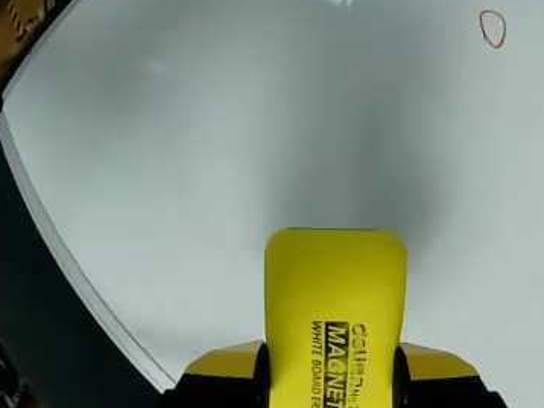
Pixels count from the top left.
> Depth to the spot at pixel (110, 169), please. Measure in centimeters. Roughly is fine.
Approximately 21 cm.
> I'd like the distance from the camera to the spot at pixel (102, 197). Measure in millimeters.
Approximately 207 mm.
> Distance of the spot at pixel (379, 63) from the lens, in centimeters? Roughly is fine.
Approximately 18 cm.
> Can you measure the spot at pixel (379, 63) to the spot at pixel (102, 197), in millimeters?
Approximately 207 mm.
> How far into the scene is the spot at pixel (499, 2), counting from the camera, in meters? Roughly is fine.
Approximately 0.17 m.
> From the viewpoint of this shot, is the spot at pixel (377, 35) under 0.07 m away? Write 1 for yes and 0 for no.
0
